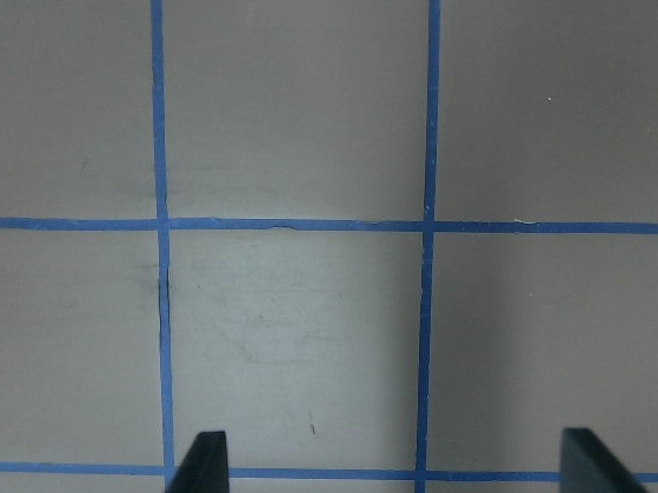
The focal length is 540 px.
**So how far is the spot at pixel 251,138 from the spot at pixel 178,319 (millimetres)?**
180

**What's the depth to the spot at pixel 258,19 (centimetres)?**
47.4

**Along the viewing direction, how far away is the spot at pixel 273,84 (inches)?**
18.9

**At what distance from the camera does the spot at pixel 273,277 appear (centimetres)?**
50.2

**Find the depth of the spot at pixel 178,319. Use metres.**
0.511

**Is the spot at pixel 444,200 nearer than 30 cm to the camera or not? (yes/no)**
No

